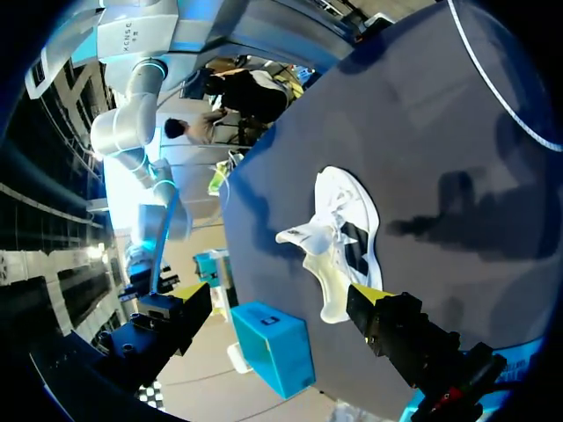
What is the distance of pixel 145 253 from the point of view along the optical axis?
34.5 cm

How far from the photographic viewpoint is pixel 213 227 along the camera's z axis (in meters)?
2.375

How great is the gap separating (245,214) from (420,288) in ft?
2.313

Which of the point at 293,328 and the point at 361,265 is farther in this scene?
the point at 293,328

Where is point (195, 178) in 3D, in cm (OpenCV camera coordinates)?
(-104.1, -45.3, 211.5)

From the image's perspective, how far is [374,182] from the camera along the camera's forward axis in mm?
308

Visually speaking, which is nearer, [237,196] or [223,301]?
[237,196]

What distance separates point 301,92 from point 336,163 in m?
1.521

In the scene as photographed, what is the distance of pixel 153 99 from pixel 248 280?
0.832m

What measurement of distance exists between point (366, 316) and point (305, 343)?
0.563m

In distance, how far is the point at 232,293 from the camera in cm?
188.2

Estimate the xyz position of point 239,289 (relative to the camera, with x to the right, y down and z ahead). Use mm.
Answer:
(-232, 430, 1002)

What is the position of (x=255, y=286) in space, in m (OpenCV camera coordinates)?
(-0.110, 0.322, 0.801)

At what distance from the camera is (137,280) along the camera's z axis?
25.4 centimetres

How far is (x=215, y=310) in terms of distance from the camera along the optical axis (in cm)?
175.3

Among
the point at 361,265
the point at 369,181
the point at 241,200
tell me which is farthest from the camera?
the point at 241,200

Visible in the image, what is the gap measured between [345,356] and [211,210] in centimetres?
226.2

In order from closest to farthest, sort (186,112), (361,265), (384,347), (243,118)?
(384,347)
(361,265)
(243,118)
(186,112)

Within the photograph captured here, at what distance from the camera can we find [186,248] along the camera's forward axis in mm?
2151

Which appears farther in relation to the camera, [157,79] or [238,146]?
[238,146]

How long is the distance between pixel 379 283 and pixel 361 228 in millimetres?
117

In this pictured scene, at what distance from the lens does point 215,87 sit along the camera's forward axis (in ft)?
4.171

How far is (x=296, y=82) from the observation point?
59.42 inches
